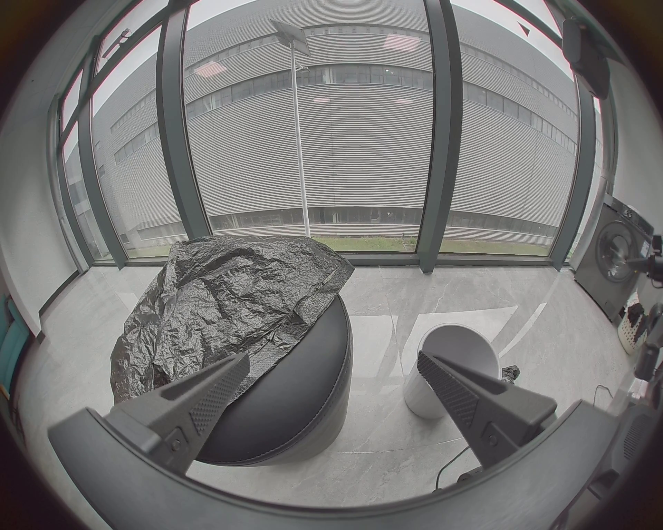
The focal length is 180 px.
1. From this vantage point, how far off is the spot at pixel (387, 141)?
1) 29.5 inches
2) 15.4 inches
1) 29.5 inches
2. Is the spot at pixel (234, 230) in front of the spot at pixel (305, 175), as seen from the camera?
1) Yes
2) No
2) No
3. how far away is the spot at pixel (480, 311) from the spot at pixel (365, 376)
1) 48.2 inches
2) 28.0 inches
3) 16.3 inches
2) 28.0 inches
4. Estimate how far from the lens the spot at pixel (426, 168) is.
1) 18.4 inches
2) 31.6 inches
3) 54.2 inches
2) 31.6 inches
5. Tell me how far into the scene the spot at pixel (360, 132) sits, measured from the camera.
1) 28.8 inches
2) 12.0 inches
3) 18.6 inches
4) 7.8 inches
1) 28.8 inches
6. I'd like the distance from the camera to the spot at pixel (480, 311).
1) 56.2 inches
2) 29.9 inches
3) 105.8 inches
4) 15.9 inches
2) 29.9 inches
